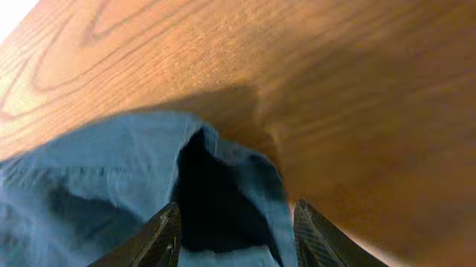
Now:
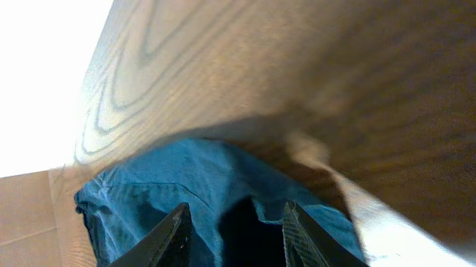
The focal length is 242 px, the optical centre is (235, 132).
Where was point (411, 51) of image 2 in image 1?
[326, 46]
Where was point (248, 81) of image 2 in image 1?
[201, 64]
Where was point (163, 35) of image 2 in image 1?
[118, 19]
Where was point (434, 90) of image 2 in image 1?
[339, 72]
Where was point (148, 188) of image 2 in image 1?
[67, 171]
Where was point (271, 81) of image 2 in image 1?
[222, 64]
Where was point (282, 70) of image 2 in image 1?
[233, 55]
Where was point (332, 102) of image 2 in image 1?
[271, 81]
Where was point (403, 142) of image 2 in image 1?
[319, 109]
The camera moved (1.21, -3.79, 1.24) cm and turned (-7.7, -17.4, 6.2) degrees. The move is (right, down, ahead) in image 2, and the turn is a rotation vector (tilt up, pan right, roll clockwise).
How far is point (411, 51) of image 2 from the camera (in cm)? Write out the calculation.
In image 1: (326, 46)
Lens distortion: small
Corrected for the turn = (326, 46) rotated by (7.7, 17.4, -6.2) degrees = (420, -31)
Disparity in y = -31 - 51 = -82 px
Pixels from centre = -31 - 132 = -163 px
Depth = (focal length * move down - pixels from centre * move ahead) / disparity = (242 * (-3.79) - (-163) * 1.24) / (-82) = (-917.18 - (-202.12)) / (-82) = -715.06 / (-82) = 8.7 cm
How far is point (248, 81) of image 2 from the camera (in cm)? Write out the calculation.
In image 1: (201, 64)
Lens distortion: small
Corrected for the turn = (201, 64) rotated by (7.7, 17.4, -6.2) degrees = (266, 27)
Disparity in y = 27 - 81 = -54 px
Pixels from centre = 27 - 132 = -105 px
Depth = (focal length * move down - pixels from centre * move ahead) / disparity = (242 * (-3.79) - (-105) * 1.24) / (-54) = (-917.18 - (-130.2)) / (-54) = -786.98 / (-54) = 14.6 cm
